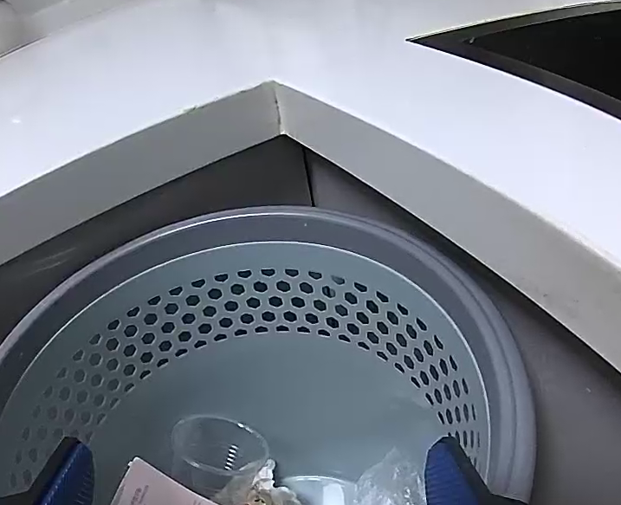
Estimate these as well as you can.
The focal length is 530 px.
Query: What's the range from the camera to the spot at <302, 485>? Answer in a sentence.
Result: The camera sees the spot at <302, 485> at a depth of 39.3 cm.
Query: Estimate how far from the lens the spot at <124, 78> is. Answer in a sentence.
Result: From the viewpoint of this photo, the spot at <124, 78> is 35.5 cm away.
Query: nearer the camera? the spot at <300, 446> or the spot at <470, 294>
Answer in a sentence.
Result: Out of the spot at <300, 446> and the spot at <470, 294>, closest to the camera is the spot at <470, 294>.
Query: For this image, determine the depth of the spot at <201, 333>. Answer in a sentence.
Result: The spot at <201, 333> is at a depth of 33.9 cm.
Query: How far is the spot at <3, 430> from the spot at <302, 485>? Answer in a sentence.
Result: The segment joining the spot at <3, 430> and the spot at <302, 485> has a length of 24.2 cm.
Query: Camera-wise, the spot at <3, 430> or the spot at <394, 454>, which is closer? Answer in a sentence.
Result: For the spot at <3, 430> versus the spot at <394, 454>, closer to the camera is the spot at <3, 430>.
